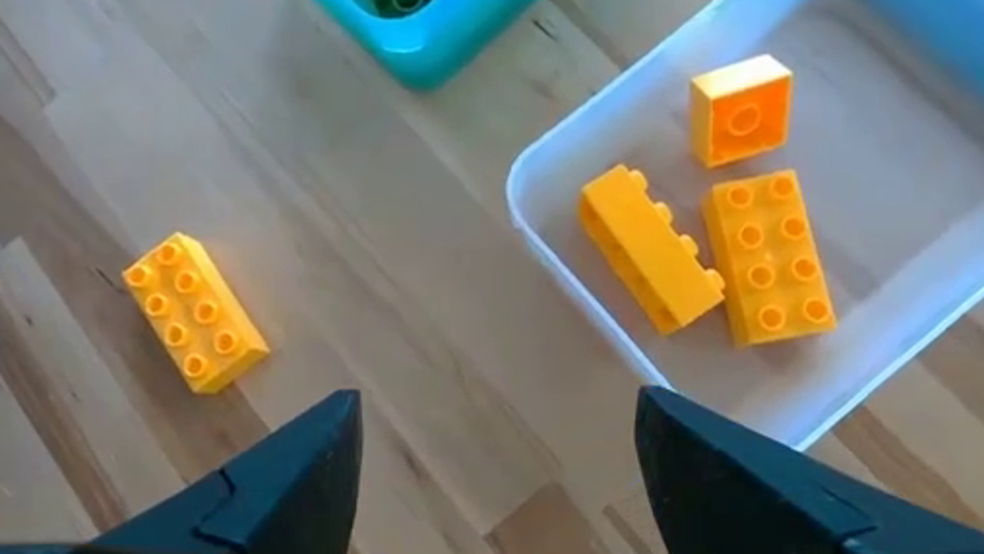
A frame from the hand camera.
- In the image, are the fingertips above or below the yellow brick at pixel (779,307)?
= below
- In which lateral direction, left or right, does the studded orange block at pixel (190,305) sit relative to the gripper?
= left
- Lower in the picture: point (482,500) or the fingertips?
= point (482,500)
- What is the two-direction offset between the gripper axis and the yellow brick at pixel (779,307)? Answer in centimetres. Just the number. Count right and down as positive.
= (+11.3, +2.6)
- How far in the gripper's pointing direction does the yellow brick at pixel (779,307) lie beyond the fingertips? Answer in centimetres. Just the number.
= 12.3
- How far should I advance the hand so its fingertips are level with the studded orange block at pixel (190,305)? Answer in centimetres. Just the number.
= 15.4
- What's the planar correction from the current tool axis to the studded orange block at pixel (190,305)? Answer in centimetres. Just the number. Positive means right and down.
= (-12.0, +3.8)
